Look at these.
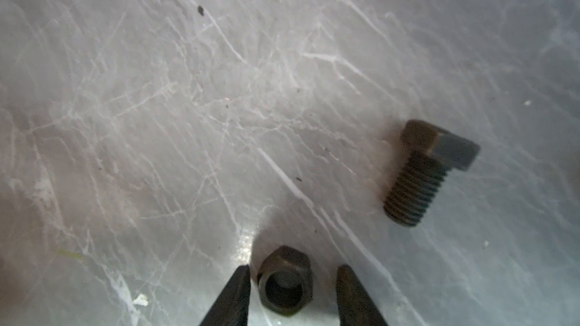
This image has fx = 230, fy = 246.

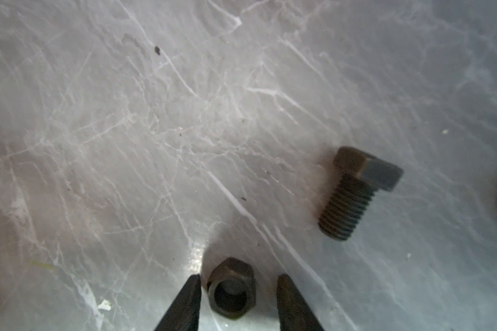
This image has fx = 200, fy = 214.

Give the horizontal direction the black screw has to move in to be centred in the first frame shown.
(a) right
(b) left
(b)
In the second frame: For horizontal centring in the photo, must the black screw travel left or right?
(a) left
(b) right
(a)
